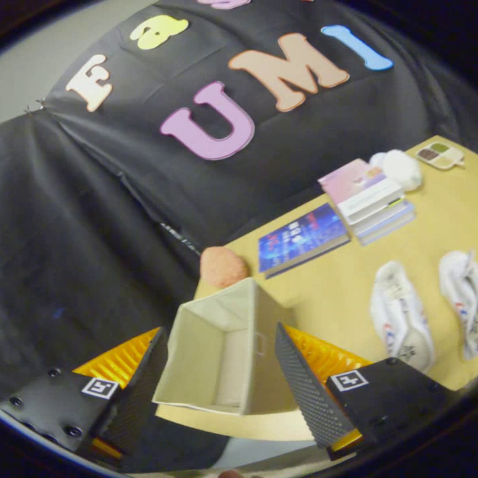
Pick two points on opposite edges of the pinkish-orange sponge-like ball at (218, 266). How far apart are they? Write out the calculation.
Actual size ≈ 15.0 cm
Opposite edges: (200, 276), (240, 256)
Size in pixels = √((240 - 200)² + (276 - 256)²) = 45 px
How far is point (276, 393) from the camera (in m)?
0.251
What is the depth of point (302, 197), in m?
0.837
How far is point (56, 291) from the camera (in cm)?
60.6
